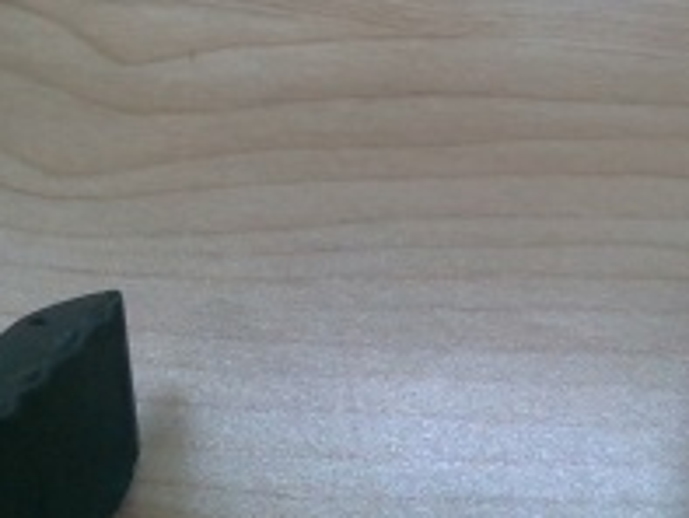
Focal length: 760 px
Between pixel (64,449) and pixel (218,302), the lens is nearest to pixel (64,449).
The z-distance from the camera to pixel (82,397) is 7.7 cm.
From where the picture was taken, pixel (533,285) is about 11.3 cm away.
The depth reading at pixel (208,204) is 12.2 cm.
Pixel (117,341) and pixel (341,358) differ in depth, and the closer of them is pixel (117,341).
